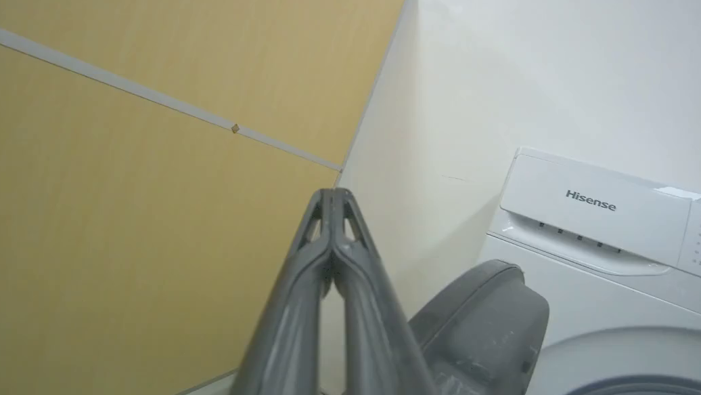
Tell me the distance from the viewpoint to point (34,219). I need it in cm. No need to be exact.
I'd say 47 cm.

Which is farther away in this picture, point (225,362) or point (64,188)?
It would be point (225,362).

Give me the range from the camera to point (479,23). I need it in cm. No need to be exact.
Approximately 96 cm.

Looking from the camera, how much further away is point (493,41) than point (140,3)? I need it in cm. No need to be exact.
Point (493,41) is 48 cm farther back.

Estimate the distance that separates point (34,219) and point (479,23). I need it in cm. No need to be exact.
approx 113 cm

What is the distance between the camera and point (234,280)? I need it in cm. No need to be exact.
Depth: 90 cm.

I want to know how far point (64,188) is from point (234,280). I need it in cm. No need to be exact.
About 49 cm.

